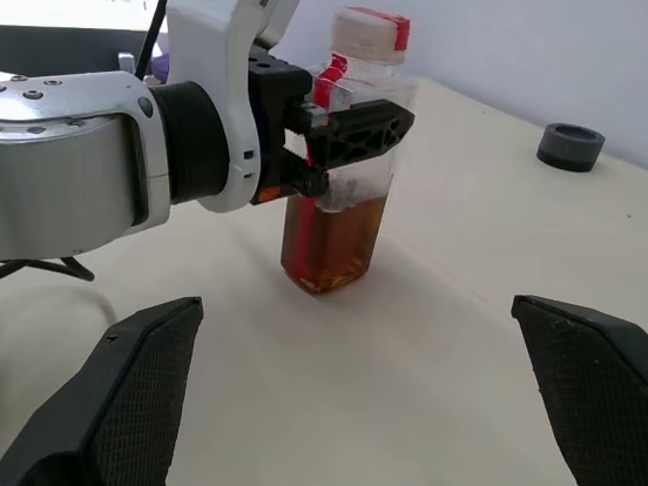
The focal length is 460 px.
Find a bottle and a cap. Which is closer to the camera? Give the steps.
Bottle: pixel (332, 229), depth ≈ 27.2 cm
Cap: pixel (371, 35), depth ≈ 21.6 cm
Depths: 21.6 < 27.2
Closer: cap
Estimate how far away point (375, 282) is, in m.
0.313
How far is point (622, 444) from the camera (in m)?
0.069
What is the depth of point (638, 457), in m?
0.066
